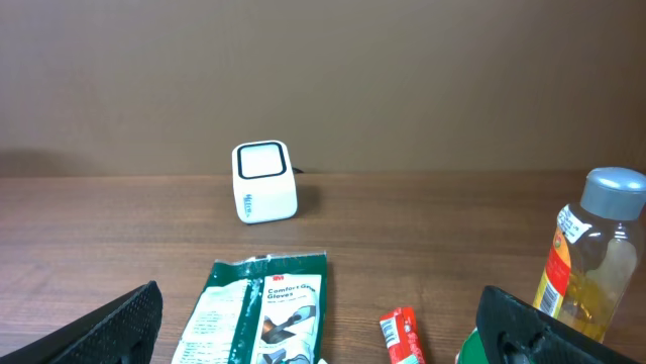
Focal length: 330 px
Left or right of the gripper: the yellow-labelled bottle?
right

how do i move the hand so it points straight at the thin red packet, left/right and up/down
0.07m to the right, 0.16m down

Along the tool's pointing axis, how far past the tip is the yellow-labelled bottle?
0.11m

